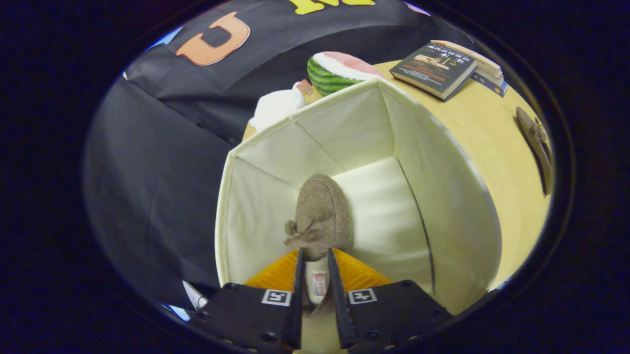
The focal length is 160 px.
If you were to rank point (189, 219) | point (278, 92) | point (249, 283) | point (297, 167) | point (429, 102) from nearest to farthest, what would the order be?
point (249, 283)
point (297, 167)
point (429, 102)
point (278, 92)
point (189, 219)

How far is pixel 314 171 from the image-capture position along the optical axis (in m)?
0.238

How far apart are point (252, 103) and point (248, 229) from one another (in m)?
0.660

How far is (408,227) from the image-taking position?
0.173m

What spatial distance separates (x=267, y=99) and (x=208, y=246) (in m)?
0.737

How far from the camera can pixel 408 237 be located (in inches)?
6.60

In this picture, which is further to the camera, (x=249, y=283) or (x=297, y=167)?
(x=297, y=167)

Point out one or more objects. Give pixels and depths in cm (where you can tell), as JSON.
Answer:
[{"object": "brown-grey suede shoe", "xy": [320, 216]}, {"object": "table", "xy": [492, 142]}, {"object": "watermelon-slice toy", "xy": [340, 71], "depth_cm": 22.7}, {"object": "open cream storage box", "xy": [443, 187]}]

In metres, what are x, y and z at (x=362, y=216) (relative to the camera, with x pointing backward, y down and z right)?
(-0.220, 0.061, 0.063)

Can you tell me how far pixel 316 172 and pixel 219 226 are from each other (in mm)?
162

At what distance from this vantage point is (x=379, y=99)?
0.136 m

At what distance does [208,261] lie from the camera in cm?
50.3

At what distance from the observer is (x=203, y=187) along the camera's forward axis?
595 millimetres

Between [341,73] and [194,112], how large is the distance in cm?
74.3

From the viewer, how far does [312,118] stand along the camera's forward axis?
0.153m

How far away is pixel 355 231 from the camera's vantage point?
213mm

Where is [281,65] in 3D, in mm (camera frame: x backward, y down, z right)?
(-434, -501, -145)

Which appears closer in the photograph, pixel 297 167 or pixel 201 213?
pixel 297 167
